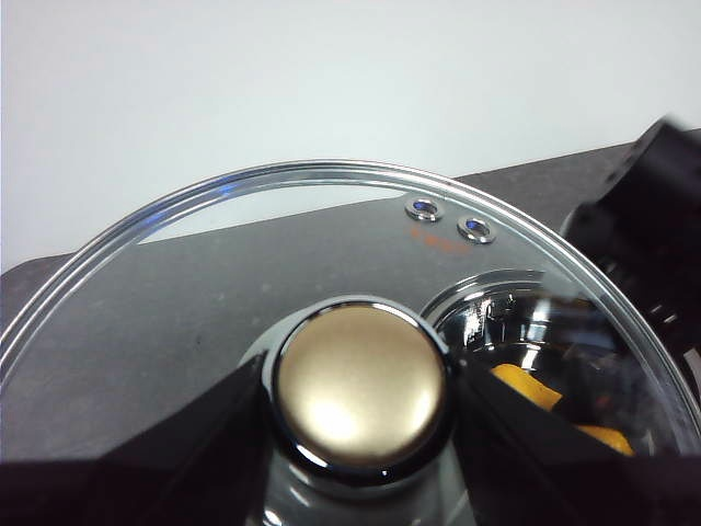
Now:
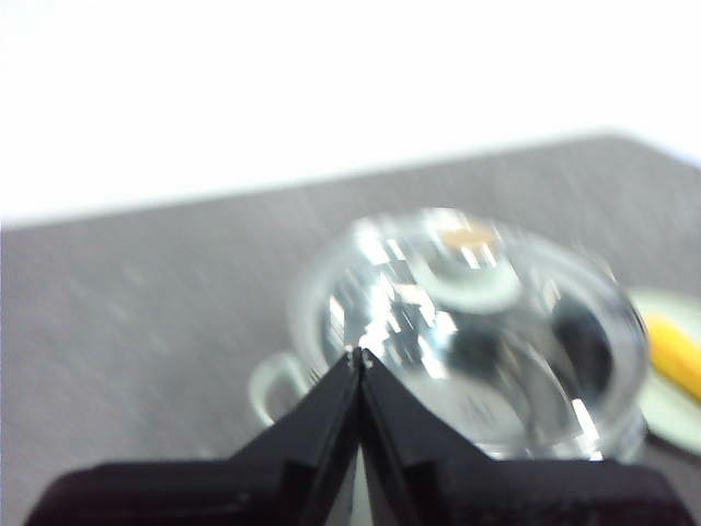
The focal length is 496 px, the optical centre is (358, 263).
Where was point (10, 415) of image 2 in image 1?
hidden
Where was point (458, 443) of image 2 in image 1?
on the gripper
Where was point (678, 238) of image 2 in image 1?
out of view
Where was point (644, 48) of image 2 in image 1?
out of view
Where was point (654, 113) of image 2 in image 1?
out of view
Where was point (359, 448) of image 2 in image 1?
on the gripper
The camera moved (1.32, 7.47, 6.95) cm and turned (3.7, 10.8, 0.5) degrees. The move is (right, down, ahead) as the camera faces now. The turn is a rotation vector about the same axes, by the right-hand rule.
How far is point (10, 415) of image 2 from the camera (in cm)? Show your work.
Match in image 1: hidden, so can't triangulate
Depth by eye: about 43.6 cm
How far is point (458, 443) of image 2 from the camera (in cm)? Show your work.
Match in image 1: it moves with the camera, so can't triangulate
Depth by eye: about 8.3 cm
